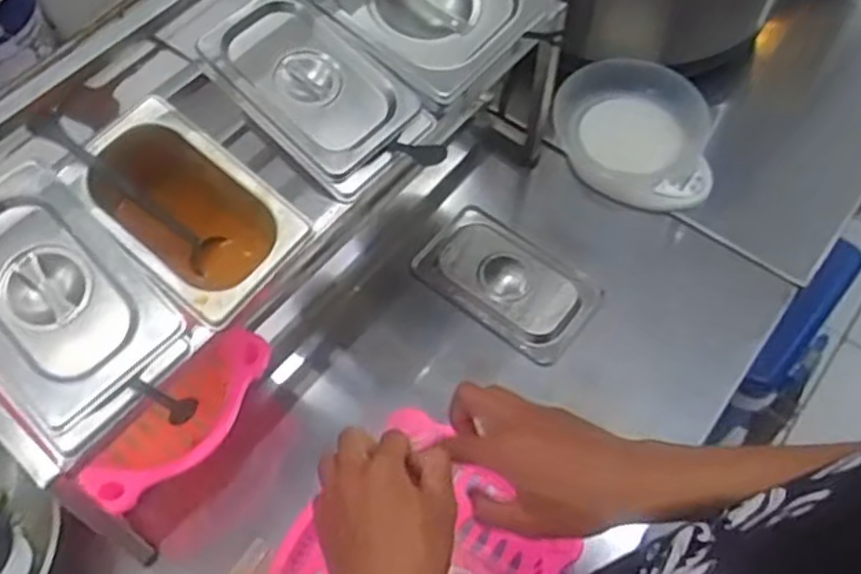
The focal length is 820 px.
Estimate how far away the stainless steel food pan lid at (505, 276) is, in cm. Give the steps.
Edges: (437, 233), (577, 333)
True span ~ 17.7 cm
Span in pixels = sqrt((577 - 437)**2 + (333 - 233)**2) = 172 px
Depth = focal length * true span / span in pixels = 820 * 17.7 / 172 = 84.4 cm
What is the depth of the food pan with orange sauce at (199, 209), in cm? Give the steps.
Edges: (106, 126), (265, 285)
True span ~ 18.0 cm
Span in pixels = sqrt((265 - 106)**2 + (285 - 126)**2) = 225 px
Depth = focal length * true span / span in pixels = 820 * 18.0 / 225 = 65.6 cm
